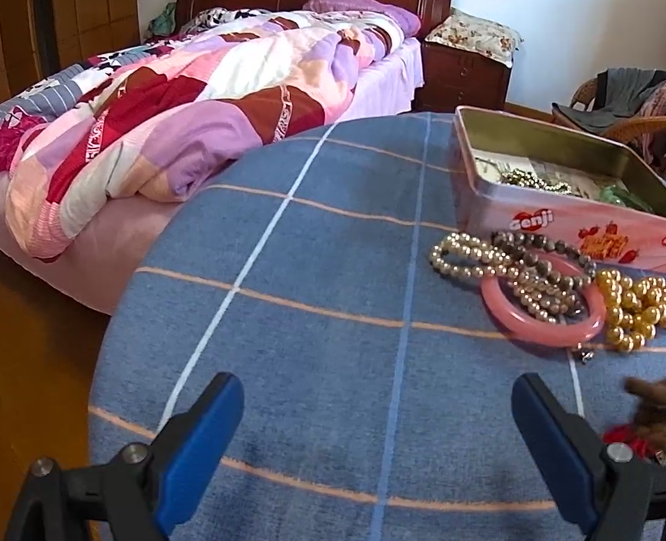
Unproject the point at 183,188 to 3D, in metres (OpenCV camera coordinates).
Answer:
(-0.228, -0.123, 0.514)

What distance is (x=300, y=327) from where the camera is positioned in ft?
0.58

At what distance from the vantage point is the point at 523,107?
6.665 feet

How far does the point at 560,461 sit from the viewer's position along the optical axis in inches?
2.66

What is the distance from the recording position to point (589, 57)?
1618 millimetres

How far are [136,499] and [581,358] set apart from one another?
0.20 metres

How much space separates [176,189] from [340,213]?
0.36 meters

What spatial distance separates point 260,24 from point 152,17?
2.19 m

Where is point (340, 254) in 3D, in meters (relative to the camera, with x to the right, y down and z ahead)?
(0.004, -0.009, 0.216)

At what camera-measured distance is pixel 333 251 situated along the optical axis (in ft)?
0.71

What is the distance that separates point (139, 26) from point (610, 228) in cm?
380.9

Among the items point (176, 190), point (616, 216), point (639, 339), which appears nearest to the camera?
point (639, 339)

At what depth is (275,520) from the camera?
10.7 cm

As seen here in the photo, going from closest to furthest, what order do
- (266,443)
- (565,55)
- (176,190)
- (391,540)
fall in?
(391,540), (266,443), (176,190), (565,55)

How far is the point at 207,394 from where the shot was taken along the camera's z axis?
0.323ft

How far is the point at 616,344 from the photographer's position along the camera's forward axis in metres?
0.16

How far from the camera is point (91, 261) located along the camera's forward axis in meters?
0.63

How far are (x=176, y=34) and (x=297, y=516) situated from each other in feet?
10.07

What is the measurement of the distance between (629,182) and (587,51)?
7.456 ft

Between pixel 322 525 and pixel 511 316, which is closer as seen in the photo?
pixel 322 525

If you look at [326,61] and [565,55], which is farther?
[565,55]

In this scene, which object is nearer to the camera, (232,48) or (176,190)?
(176,190)

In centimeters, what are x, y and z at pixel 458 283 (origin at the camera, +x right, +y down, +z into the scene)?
(7.1, 0.7, 20.0)
